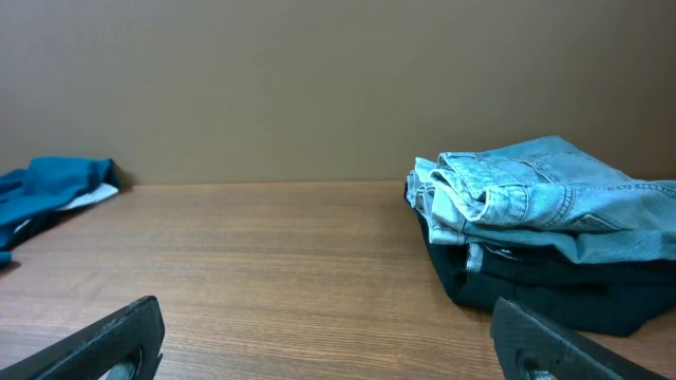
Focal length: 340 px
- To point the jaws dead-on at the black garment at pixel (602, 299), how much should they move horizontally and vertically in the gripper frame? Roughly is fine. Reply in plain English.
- The sideways and vertical offset from the gripper's axis to the black garment at pixel (602, 299) is 24 centimetres right and 15 centimetres down.
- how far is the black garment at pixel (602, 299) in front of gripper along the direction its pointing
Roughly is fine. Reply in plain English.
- It's 17 centimetres.
